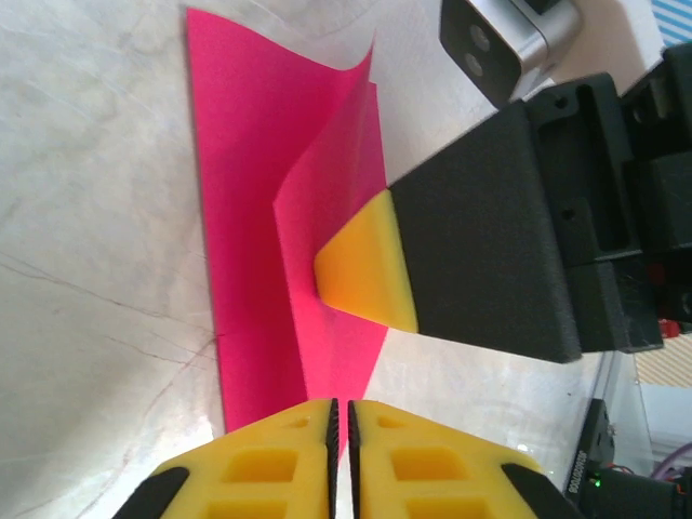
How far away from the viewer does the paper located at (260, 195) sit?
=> It's 14.0 cm away.
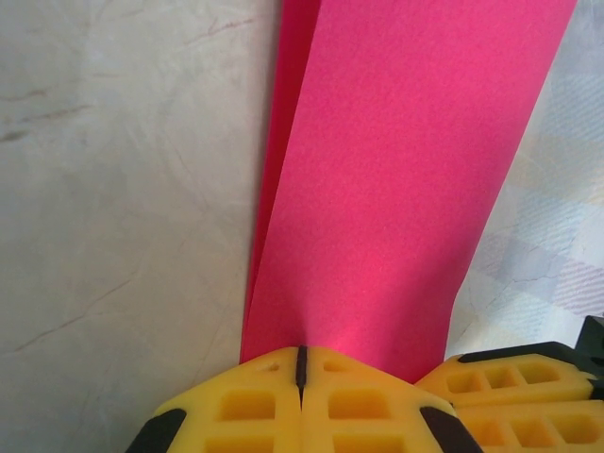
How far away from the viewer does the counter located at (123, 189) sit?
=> It's 4.5 cm away.
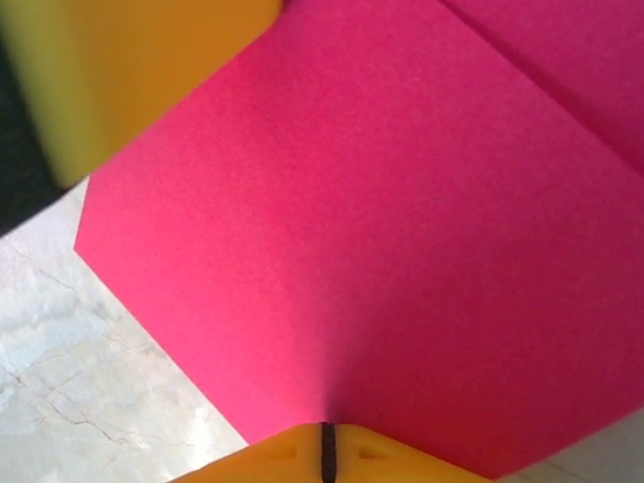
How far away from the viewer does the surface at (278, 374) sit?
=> It's 9.6 cm away.
